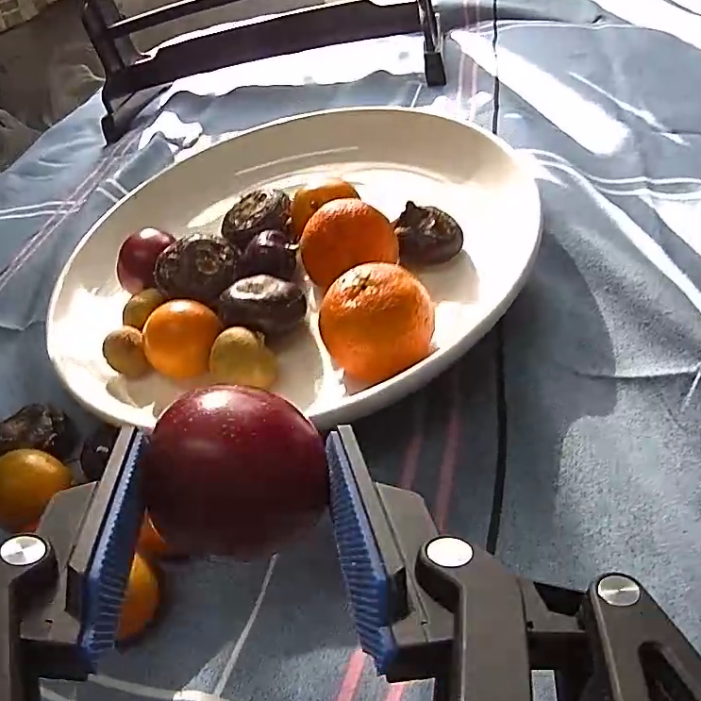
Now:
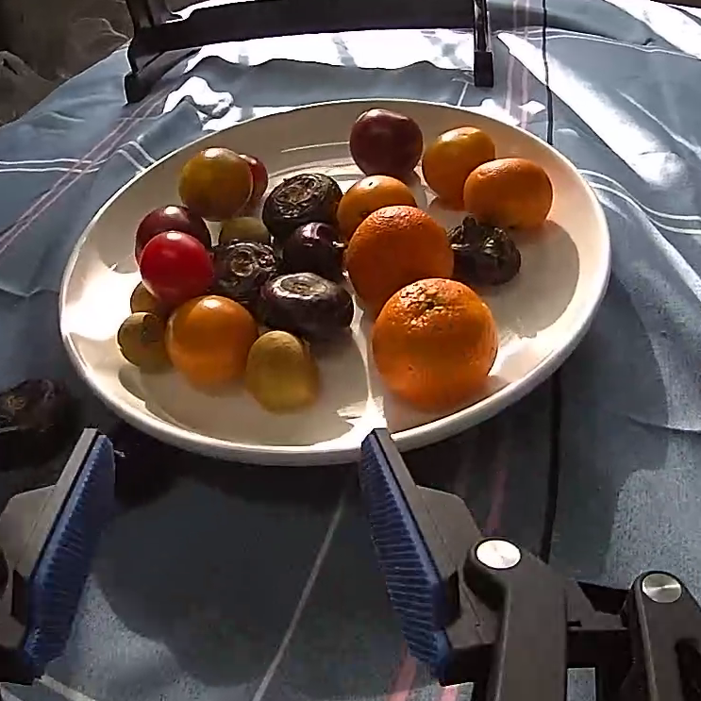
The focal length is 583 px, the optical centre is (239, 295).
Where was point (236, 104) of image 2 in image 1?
[205, 132]
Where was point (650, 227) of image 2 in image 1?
[593, 193]
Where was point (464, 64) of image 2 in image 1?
[417, 67]
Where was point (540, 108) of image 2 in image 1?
[487, 98]
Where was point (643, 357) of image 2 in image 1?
[588, 313]
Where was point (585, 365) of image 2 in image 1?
[527, 326]
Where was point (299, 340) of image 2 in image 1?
[254, 333]
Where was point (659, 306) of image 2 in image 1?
[600, 264]
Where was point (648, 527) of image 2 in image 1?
[595, 469]
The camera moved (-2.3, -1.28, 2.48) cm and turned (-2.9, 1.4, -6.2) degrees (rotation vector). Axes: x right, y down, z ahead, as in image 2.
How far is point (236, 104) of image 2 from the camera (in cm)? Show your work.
In image 1: (205, 132)
Lens distortion: too large to triangulate
Depth ~ 48.3 cm
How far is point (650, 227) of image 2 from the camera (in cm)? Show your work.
In image 1: (593, 193)
Lens distortion: too large to triangulate
Depth ~ 24.3 cm
